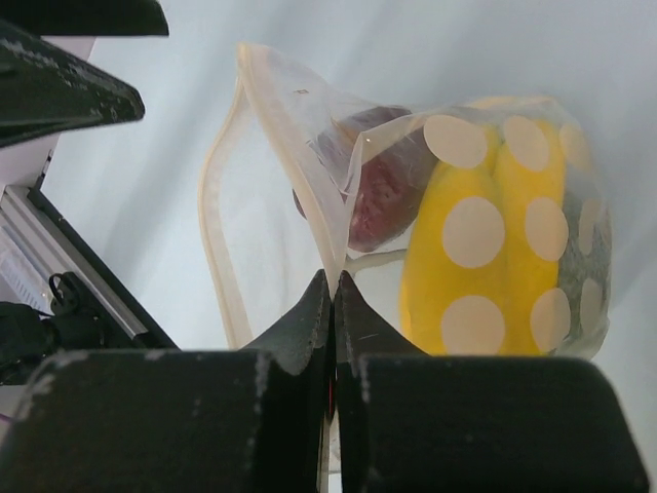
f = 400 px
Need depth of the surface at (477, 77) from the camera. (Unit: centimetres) 34.1 cm.
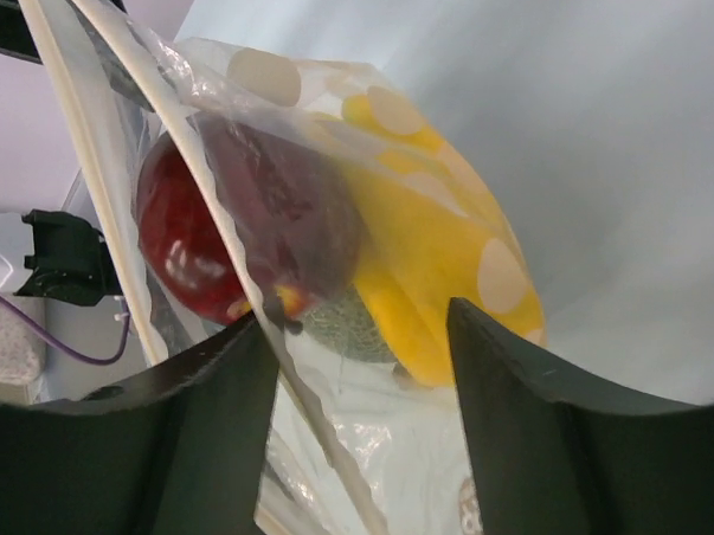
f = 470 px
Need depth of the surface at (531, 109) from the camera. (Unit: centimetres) 29.1 cm.
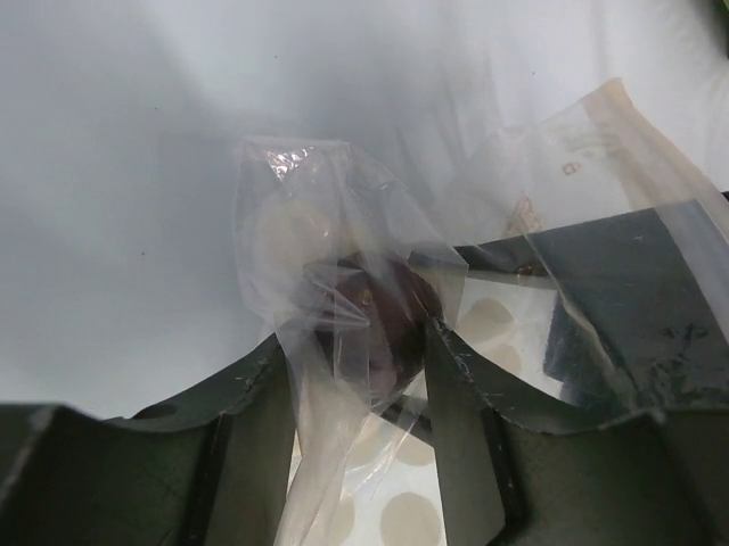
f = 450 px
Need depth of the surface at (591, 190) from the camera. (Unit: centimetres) 24.5 cm.
